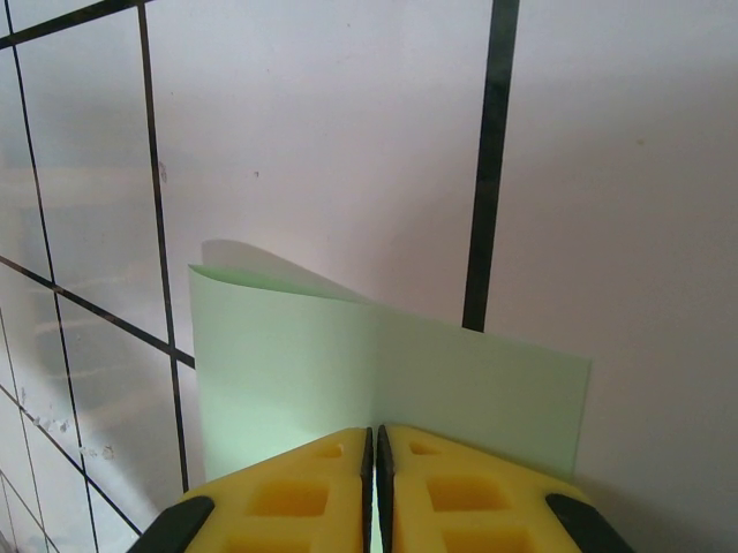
### Length of the straight line joining point x=490, y=251 and the sheet @ x=393, y=369?
roughly 3.1 cm

### How far are point x=60, y=466 and point x=443, y=46 from each other?
roughly 29.9 cm

### Nearer to camera: the sheet @ x=393, y=369, or point x=107, y=209?
the sheet @ x=393, y=369

### So how far is point x=87, y=224 from point x=107, y=209?
roughly 2.1 cm

### If I'm looking through this camera, how far away is point x=486, y=259?
roughly 7.2 cm

### I'd like to know which is nearer the camera: point x=60, y=466 or point x=87, y=224.
point x=87, y=224

### Range to point x=709, y=308?
roughly 5.5 cm

